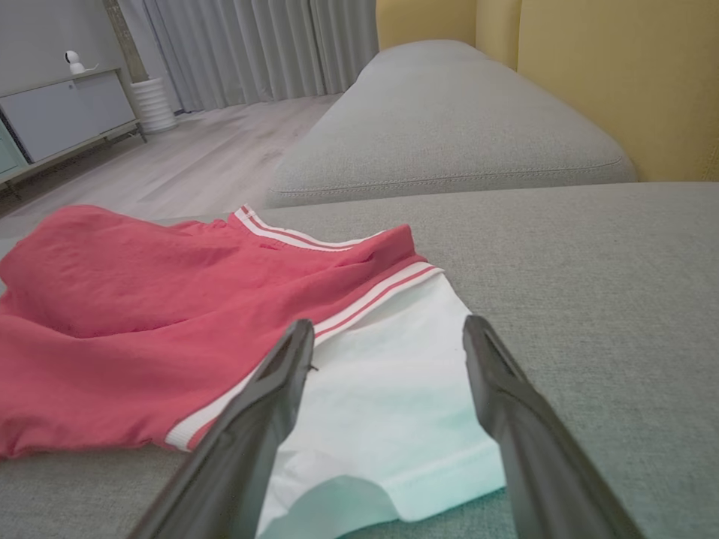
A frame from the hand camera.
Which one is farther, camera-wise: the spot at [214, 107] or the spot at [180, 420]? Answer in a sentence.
I think the spot at [214, 107].

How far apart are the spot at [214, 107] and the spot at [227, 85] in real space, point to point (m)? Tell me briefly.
Close to 0.24 m.

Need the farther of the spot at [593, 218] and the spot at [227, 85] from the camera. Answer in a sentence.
It would be the spot at [227, 85].

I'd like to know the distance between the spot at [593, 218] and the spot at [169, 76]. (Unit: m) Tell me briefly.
Looks like 4.18 m.

